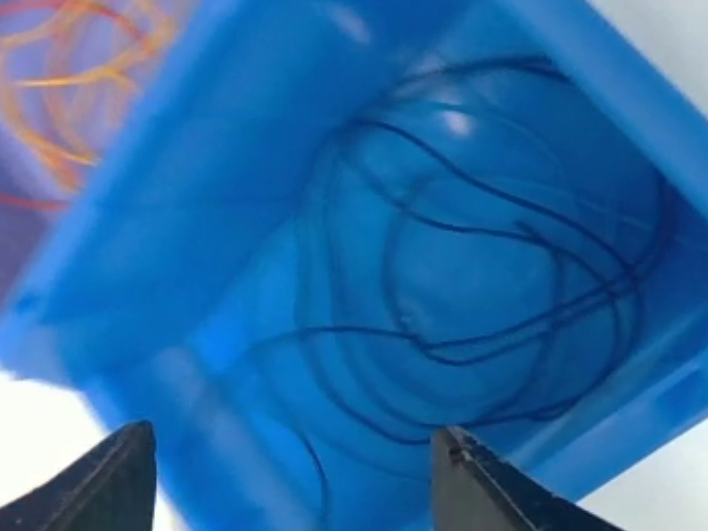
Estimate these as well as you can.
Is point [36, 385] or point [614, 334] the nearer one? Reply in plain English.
Of point [36, 385] and point [614, 334], the shallower in depth is point [614, 334].
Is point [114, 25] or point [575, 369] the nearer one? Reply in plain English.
Of point [114, 25] and point [575, 369], the shallower in depth is point [575, 369].
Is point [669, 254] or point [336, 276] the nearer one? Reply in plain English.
Of point [669, 254] and point [336, 276], the shallower in depth is point [669, 254].
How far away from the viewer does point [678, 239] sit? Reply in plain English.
The camera sees point [678, 239] at a depth of 261 millimeters.
